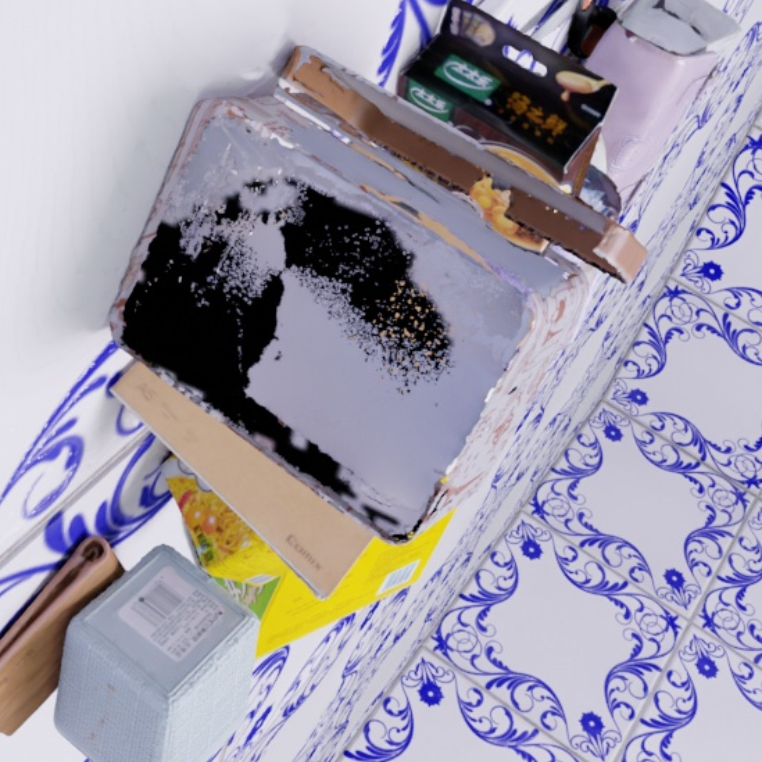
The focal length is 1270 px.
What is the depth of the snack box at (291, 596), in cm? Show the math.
Endpoints: (181, 506), (445, 531)
Physical size ~ 20.6 cm
Size in the image = sqrt((445 - 181)**2 + (531 - 506)**2) = 265 px
Distance = focal length * physical size / size in the image = 1270 * 20.6 / 265 = 98.7 cm
